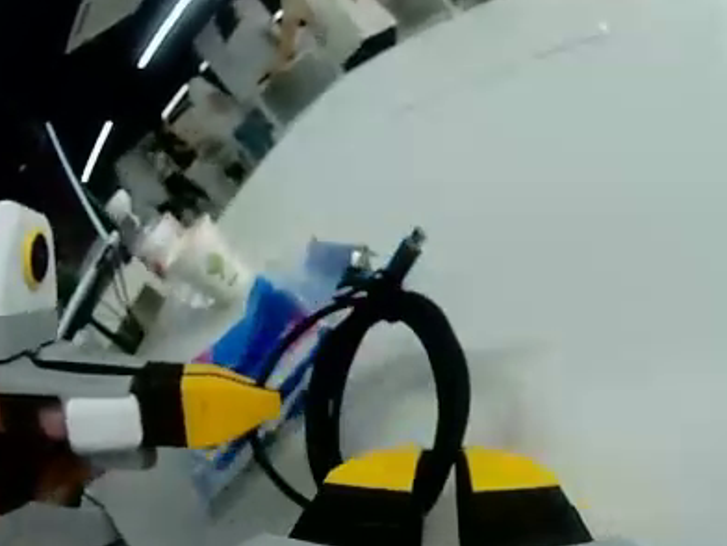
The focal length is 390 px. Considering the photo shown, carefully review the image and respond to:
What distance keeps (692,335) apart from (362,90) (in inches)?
30.88

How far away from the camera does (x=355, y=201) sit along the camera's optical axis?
14.74 inches

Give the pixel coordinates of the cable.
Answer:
(442,353)

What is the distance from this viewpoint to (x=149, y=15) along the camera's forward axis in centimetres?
327.1

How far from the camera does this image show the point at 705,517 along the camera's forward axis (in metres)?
0.067

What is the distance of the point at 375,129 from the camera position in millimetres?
503

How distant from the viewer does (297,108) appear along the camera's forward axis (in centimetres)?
230.7

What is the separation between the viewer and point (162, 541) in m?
0.228

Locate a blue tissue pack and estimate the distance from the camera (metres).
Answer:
(266, 307), 0.259 metres

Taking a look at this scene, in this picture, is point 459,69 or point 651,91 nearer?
point 651,91

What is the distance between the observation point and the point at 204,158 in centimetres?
377.2

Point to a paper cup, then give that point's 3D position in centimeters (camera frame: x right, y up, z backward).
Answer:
(214, 268), at (-15.4, 0.4, -38.5)

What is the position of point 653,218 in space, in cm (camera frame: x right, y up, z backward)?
(13.7, 2.6, -14.9)

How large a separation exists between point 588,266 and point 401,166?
0.772 ft

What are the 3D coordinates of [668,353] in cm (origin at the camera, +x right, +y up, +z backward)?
(11.0, -3.2, -11.1)

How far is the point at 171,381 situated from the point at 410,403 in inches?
4.26

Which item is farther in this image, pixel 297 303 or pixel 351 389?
pixel 297 303

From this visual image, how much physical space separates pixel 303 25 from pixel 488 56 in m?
1.776

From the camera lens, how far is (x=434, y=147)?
13.68 inches

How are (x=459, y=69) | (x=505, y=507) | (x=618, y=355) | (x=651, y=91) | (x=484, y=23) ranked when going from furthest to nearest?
(x=484, y=23) > (x=459, y=69) > (x=651, y=91) > (x=618, y=355) > (x=505, y=507)
